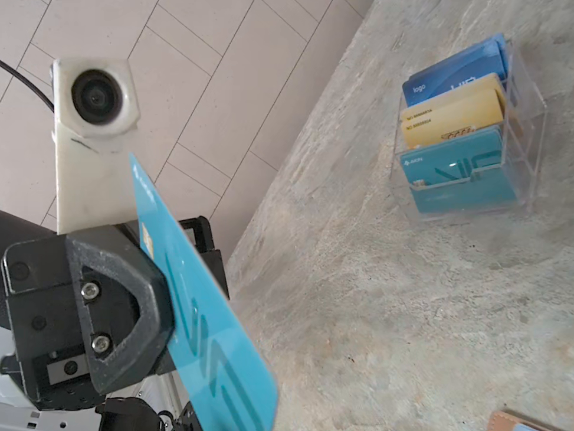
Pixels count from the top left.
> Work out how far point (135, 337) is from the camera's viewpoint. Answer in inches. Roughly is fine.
That's 5 inches.
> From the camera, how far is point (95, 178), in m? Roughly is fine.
0.17 meters, roughly.
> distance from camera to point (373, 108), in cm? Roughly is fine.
That's 58 centimeters.
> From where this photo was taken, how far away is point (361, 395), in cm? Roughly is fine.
It's 37 centimeters away.
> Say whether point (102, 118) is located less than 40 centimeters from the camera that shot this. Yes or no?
Yes.
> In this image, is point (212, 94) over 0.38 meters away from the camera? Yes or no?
Yes.
